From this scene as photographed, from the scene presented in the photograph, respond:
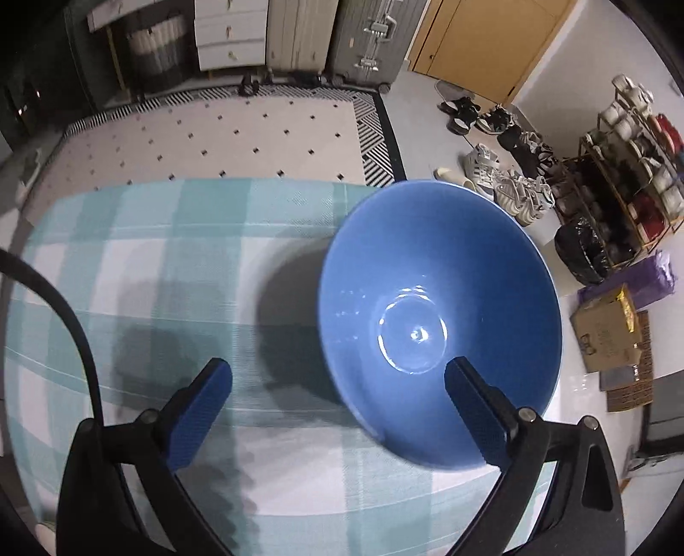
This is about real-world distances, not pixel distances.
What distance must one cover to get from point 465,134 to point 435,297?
1.317m

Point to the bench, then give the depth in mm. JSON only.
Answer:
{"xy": [171, 265], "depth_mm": 185}

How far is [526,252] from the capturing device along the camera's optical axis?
15.8cm

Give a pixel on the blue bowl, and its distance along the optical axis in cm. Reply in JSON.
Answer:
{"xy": [440, 317], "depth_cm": 19.4}

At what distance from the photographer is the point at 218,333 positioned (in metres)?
0.176

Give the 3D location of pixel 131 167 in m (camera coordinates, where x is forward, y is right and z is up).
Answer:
(0.692, -0.802, 0.446)

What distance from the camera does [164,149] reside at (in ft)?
2.435

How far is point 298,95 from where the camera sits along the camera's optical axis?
3.164 feet

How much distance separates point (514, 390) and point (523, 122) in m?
2.185

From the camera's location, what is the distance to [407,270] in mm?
182

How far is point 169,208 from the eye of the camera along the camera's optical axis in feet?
0.661

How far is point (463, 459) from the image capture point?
9.7 centimetres

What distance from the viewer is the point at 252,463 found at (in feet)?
0.484

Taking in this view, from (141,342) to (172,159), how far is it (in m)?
0.883

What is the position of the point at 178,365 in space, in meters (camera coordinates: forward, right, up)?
(0.161, -0.120, -0.060)

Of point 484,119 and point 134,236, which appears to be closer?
point 134,236

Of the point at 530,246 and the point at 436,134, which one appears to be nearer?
the point at 530,246

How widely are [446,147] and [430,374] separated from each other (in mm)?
1162

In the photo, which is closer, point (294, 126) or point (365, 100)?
point (294, 126)
